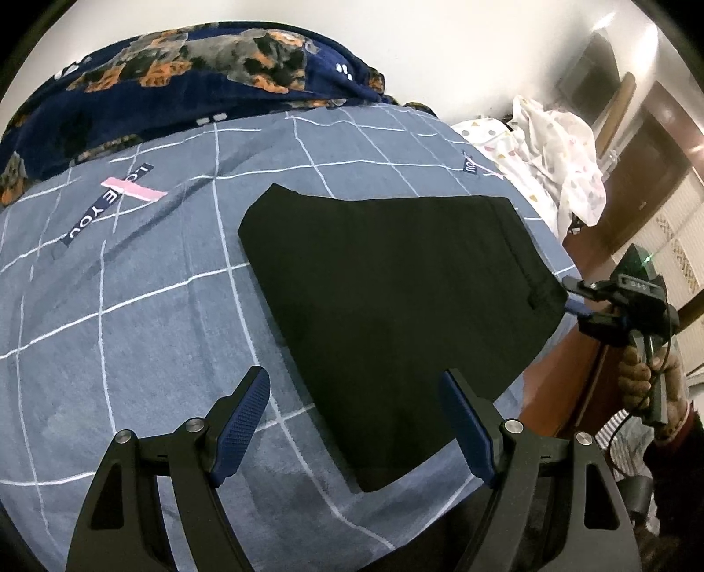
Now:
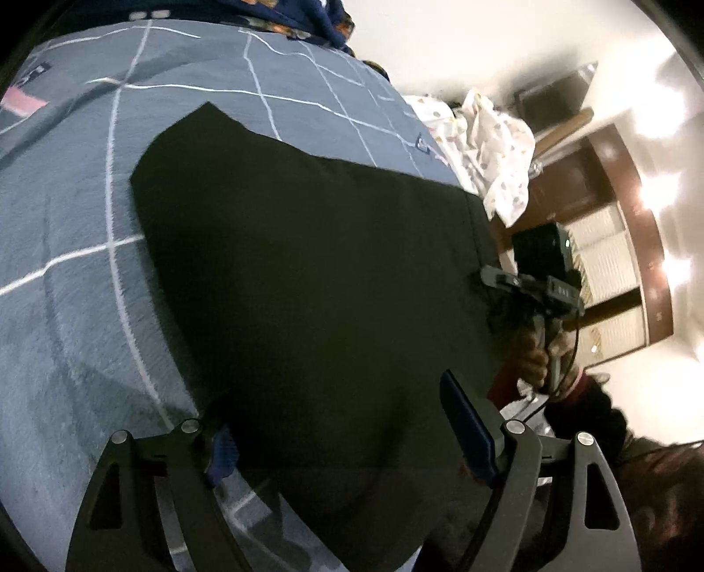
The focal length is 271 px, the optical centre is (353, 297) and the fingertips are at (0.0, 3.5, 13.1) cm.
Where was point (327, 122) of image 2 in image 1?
[370, 172]
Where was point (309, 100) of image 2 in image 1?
[353, 159]
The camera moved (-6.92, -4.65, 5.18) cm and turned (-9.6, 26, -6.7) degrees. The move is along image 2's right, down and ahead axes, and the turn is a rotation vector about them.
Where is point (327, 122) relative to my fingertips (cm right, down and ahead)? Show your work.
Match in image 1: (370, 172)
Lens distortion: too large to triangulate
Depth ≈ 22.3 cm
Right of the camera ≈ -2.5 cm
Down from the camera ≈ -17.0 cm
From the fingertips = (right, down, depth) − fingertips = (-2.5, -17.0, 22.3) − (0.0, 3.5, 13.1) = (-2.5, -20.5, 9.2) cm
Between the fingers? no
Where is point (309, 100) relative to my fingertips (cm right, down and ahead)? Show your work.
Match in image 1: (353, 159)
Lens distortion: too large to triangulate
Depth ≈ 21.5 cm
Right of the camera ≈ -4.4 cm
Down from the camera ≈ -19.8 cm
From the fingertips = (right, down, depth) − fingertips = (-4.4, -19.8, 21.5) − (0.0, 3.5, 13.1) = (-4.4, -23.3, 8.4) cm
Between the fingers? no
